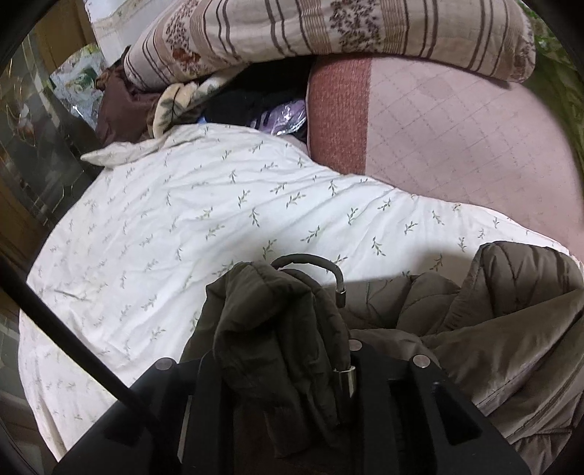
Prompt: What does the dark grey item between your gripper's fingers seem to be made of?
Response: It seems to be made of a soft, slightly shiny fabric.

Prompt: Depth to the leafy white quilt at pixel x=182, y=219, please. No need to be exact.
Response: approx. 28 cm

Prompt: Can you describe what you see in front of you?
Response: I see a white cloth with a small leafy sprig pattern spread over a surface, with bunched dark grey fabric lying on it near my gripper. Behind it are a pink and dusty red padded piece, a rolled or folded striped textile above that, and some other cloth items piled to the left.

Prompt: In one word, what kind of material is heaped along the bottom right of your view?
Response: Fabric

